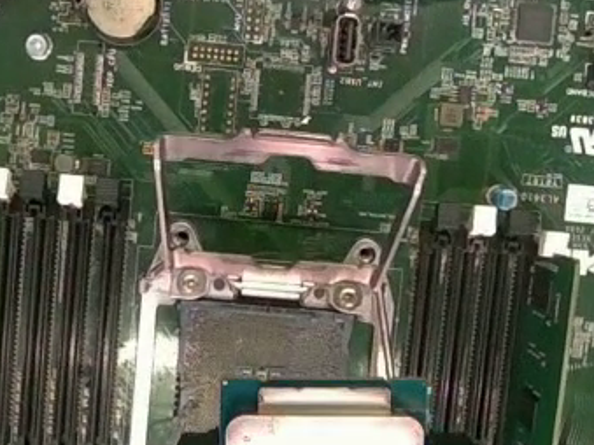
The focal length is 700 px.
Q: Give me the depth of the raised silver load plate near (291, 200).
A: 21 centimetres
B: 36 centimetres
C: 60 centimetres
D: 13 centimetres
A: A
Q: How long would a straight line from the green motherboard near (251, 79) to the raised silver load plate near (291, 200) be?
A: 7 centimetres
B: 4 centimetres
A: B
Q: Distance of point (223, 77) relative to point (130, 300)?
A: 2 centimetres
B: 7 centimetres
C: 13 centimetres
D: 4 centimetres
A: B
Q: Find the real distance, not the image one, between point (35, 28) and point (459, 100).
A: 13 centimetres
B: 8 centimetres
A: A
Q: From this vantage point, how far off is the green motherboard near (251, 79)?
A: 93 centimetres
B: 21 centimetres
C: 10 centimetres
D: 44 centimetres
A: B
